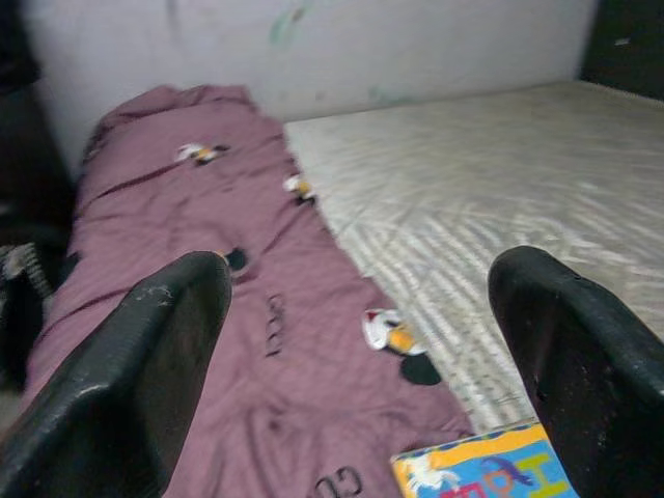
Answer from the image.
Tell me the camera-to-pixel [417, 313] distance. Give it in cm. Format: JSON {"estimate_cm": 60.7}
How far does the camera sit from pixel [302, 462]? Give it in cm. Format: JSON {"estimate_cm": 37.9}
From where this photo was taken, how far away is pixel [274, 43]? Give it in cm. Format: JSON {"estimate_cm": 125.0}
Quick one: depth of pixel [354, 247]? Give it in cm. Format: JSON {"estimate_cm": 75.3}
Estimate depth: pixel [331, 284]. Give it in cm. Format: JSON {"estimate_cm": 62.2}
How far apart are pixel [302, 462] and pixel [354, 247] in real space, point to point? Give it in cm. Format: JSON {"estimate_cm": 42.6}
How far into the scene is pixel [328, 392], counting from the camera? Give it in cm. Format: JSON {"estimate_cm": 47.3}
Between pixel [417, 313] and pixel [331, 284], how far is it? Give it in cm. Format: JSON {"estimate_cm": 13.0}
